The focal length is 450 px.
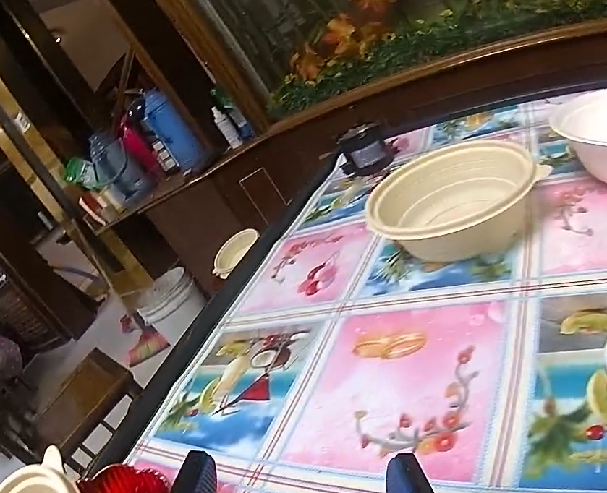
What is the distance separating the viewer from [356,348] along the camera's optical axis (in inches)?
11.78

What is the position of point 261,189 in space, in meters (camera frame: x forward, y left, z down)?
(1.600, 0.149, -0.208)

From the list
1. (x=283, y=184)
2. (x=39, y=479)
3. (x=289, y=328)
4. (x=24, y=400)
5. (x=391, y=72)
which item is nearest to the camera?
(x=39, y=479)

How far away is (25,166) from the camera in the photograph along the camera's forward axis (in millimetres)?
2065

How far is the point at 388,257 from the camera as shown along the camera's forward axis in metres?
0.382

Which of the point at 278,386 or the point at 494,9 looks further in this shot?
the point at 494,9

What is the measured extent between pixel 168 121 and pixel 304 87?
1.834 feet

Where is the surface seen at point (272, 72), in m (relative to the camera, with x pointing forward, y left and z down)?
(1.477, 0.104, -0.616)

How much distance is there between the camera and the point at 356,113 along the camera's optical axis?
1354 mm

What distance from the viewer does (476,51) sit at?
1097 mm

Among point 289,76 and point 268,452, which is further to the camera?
point 289,76

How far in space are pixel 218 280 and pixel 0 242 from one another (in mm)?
2622

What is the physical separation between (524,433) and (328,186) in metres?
0.480

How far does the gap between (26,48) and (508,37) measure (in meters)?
2.180

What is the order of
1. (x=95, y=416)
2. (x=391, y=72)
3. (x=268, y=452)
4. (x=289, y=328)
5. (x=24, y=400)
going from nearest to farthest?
1. (x=268, y=452)
2. (x=289, y=328)
3. (x=95, y=416)
4. (x=391, y=72)
5. (x=24, y=400)

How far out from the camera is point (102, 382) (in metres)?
1.160

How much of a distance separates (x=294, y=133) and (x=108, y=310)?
286.4 centimetres

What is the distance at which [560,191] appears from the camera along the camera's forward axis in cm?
33.3

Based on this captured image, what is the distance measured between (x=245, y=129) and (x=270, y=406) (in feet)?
4.754

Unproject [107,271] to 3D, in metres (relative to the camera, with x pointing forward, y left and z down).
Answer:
(2.265, 1.064, 0.099)

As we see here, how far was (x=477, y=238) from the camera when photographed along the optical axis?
298mm

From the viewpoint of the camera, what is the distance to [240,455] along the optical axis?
0.266 meters

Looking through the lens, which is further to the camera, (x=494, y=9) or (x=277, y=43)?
(x=277, y=43)
